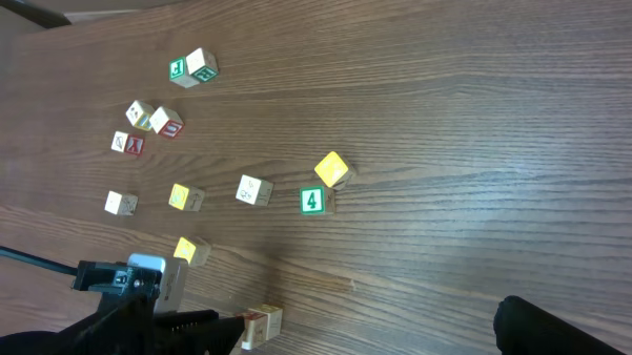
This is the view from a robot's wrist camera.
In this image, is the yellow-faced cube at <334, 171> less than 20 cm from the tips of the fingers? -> No
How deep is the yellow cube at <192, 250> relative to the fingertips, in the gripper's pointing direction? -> 0.290 m
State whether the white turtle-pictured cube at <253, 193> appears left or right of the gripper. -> Left
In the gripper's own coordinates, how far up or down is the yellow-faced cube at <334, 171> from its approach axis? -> 0.067 m down
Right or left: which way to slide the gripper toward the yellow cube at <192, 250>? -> Left
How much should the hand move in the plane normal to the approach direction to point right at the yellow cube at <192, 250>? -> 0.182 m left; 0.184 m down
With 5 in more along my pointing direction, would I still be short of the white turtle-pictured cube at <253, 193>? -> Yes
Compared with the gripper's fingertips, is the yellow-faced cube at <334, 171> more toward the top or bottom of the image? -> Top
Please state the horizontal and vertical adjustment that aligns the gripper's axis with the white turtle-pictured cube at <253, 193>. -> 0.097 m left; 0.106 m down
